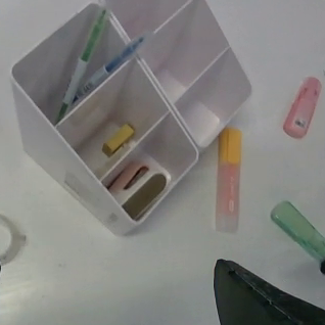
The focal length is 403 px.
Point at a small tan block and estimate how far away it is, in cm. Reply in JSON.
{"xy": [118, 138], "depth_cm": 40.6}
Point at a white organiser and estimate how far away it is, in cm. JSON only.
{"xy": [66, 125], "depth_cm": 31.9}
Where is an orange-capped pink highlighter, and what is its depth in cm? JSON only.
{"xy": [229, 179], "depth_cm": 43.0}
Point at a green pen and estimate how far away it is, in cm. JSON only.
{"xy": [89, 48], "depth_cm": 33.1}
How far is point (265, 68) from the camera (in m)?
0.489
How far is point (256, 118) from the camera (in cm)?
47.1
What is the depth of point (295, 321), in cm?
8.6
